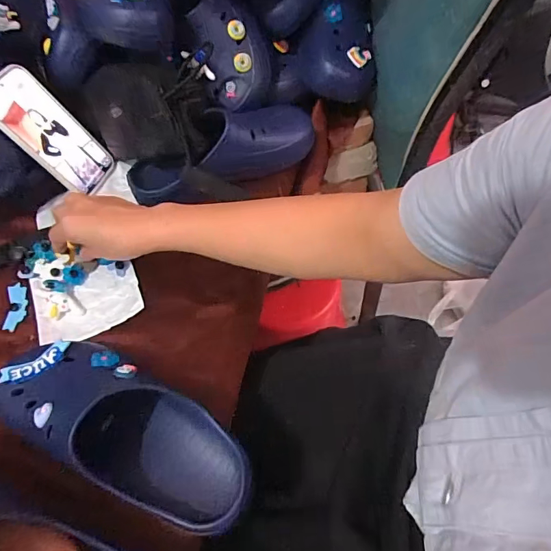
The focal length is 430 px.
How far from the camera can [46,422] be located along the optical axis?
364 millimetres

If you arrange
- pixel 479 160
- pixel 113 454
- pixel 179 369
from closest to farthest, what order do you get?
1. pixel 479 160
2. pixel 113 454
3. pixel 179 369

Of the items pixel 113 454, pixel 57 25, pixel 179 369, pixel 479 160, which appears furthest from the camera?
pixel 57 25

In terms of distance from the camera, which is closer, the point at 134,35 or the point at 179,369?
the point at 179,369

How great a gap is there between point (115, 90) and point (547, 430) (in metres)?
0.564

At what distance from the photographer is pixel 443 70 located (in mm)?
524

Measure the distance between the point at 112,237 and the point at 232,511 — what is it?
0.939ft

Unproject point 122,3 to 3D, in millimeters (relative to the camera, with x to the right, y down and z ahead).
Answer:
(-178, -317, 503)

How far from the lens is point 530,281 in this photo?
24.5cm

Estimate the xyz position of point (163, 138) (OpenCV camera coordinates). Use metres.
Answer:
(-0.142, -0.174, 0.548)

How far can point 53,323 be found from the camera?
48.4 cm

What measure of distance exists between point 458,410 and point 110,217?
1.206 ft

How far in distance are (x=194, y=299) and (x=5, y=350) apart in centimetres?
21.4

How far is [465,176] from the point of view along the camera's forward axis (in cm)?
28.6

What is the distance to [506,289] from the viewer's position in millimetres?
262

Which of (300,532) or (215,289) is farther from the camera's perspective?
(215,289)

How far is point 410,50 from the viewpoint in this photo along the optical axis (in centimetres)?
56.5

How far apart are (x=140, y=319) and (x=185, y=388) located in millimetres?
94

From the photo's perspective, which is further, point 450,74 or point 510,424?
point 450,74

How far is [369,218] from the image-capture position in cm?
40.8

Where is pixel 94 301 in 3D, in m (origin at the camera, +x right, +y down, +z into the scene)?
(-0.209, 0.030, 0.500)

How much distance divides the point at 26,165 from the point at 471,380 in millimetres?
550

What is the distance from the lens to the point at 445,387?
0.303m
